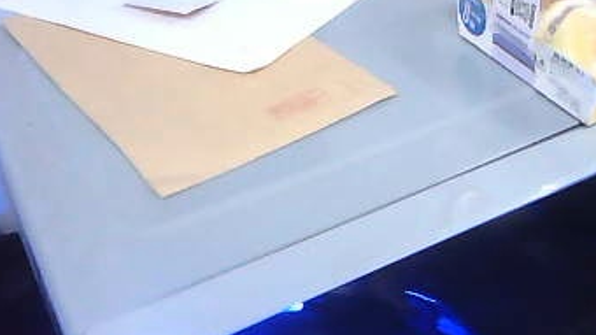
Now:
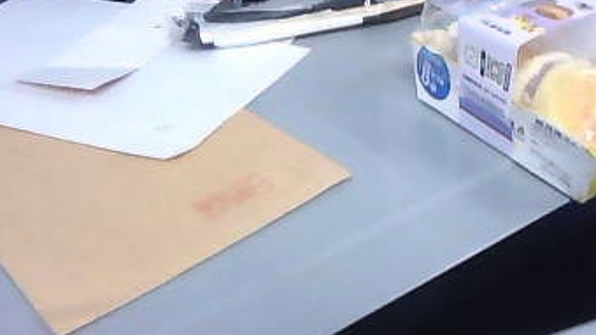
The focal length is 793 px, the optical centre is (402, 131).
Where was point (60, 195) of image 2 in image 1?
[160, 95]
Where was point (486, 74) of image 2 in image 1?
[515, 13]
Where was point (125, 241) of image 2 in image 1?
[212, 132]
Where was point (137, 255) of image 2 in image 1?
[221, 143]
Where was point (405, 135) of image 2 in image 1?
[445, 64]
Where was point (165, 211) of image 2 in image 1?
[243, 112]
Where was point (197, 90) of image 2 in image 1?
[271, 18]
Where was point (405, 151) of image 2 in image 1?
[444, 77]
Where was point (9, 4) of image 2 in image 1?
out of view
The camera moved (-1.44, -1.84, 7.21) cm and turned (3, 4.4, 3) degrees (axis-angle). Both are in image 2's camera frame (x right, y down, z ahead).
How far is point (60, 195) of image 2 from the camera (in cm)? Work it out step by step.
In image 1: (160, 95)
Lens distortion: small
With the camera's turn undone = (160, 95) rotated by (-3, -4.4, -3) degrees = (91, 151)
Disparity in y = 151 − 195 = -44 px
Pixels from centre = 151 − 131 = 20 px
Depth = (focal length × move down − pixels from centre × move ahead) / disparity = (793 × (-1.84) − 20 × 7.21) / (-44) = (-1459.12 − 144.2) / (-44) = -1603.32 / (-44) = 36.4 cm
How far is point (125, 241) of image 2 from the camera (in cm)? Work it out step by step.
In image 1: (212, 132)
Lens distortion: small
With the camera's turn undone = (212, 132) rotated by (-3, -4.4, -3) degrees = (147, 186)
Disparity in y = 186 − 241 = -55 px
Pixels from centre = 186 − 131 = 55 px
Depth = (focal length × move down − pixels from centre × move ahead) / disparity = (793 × (-1.84) − 55 × 7.21) / (-55) = (-1459.12 − 396.55) / (-55) = -1855.67 / (-55) = 33.7 cm
